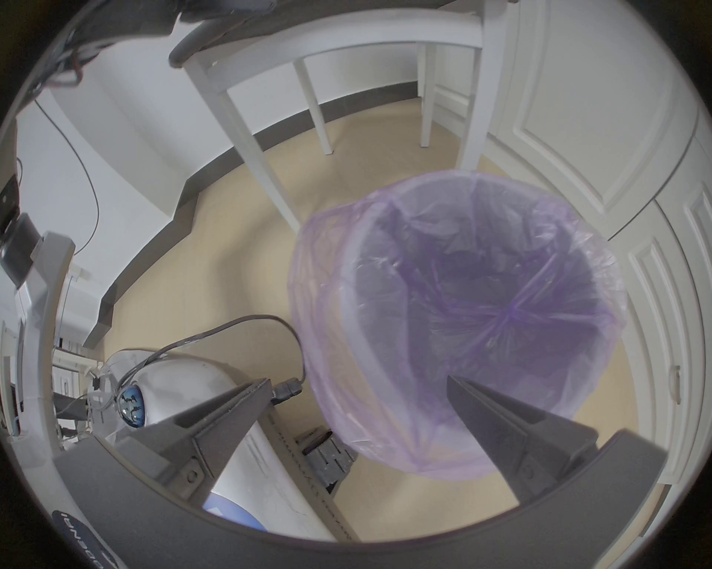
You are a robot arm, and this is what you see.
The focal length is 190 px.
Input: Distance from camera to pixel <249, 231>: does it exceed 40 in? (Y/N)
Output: N.
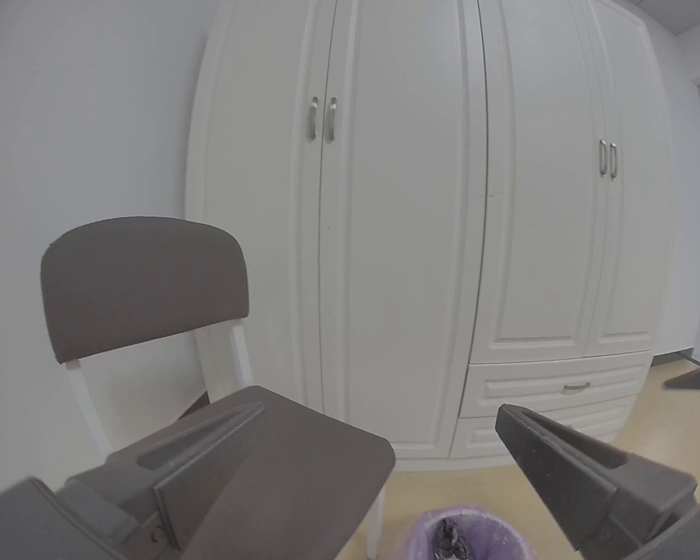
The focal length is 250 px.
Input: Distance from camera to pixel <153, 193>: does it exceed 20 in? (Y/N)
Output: Y.
